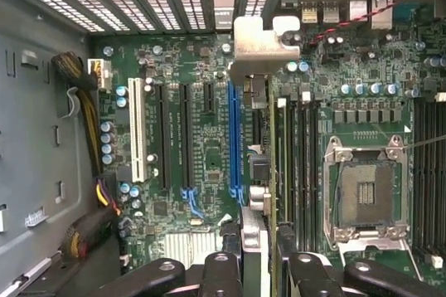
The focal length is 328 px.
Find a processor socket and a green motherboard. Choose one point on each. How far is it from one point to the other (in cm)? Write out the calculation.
Processor socket: pixel (365, 192), depth: about 28.9 cm
Green motherboard: pixel (195, 172), depth: about 28.4 cm
Difference in the image plane: about 15.1 cm
Depth difference = 28.9 - 28.4 = 0.5 cm
Straight-line distance = sqrt(difference in the image plane^2 + depth difference^2) = sqrt(15.1^2 + 0.5^2) = 15.1 cm
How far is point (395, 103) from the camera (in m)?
0.286
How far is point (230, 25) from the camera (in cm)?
26.2
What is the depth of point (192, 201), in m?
0.272
